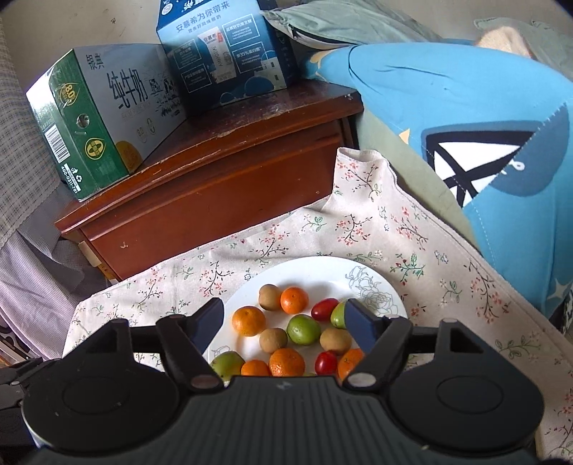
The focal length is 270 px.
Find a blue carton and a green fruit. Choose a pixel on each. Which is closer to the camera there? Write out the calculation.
Blue carton: at (225, 55), depth: about 41.9 cm
Green fruit: at (303, 330), depth: about 23.9 cm
Depths: 23.9 < 41.9
Closer to the camera: green fruit
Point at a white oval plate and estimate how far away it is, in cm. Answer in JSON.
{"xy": [325, 277], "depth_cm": 30.3}
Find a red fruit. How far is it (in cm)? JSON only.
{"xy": [325, 365], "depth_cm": 21.2}
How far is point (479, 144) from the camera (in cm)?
13.2
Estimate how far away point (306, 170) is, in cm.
36.5
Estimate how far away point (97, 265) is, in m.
0.55
